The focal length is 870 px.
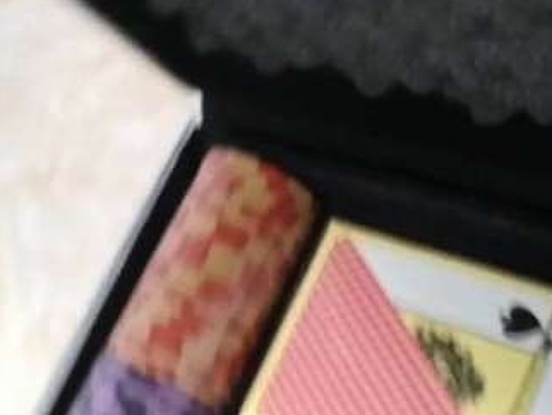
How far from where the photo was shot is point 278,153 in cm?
25.1

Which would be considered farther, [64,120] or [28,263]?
[64,120]

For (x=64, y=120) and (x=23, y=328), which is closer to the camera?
(x=23, y=328)

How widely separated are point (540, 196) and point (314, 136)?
0.067m

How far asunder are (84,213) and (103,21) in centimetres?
10.6

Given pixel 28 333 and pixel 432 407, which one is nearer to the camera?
pixel 432 407

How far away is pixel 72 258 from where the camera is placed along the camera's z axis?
0.308 meters

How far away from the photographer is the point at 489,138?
0.744ft

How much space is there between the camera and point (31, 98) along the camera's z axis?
1.148ft

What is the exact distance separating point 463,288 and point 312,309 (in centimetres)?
4.2

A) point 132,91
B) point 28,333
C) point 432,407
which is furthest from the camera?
point 132,91

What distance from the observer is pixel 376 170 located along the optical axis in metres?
0.242

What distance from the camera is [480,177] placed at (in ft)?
0.749

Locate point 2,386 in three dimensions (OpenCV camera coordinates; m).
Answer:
(-0.096, 0.062, 0.293)

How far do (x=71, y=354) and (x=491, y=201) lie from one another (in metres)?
0.129

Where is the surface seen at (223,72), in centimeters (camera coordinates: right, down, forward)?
(-1.6, -4.0, 26.0)

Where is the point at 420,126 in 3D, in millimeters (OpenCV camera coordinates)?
(39, -22, 236)

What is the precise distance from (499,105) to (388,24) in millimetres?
41

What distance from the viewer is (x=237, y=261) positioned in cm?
23.9

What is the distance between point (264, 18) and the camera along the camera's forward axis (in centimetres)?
22.1

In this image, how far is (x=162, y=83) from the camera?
330 millimetres

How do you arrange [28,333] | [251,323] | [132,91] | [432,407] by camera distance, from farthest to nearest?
[132,91] > [28,333] > [251,323] > [432,407]

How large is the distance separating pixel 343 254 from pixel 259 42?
0.064 meters
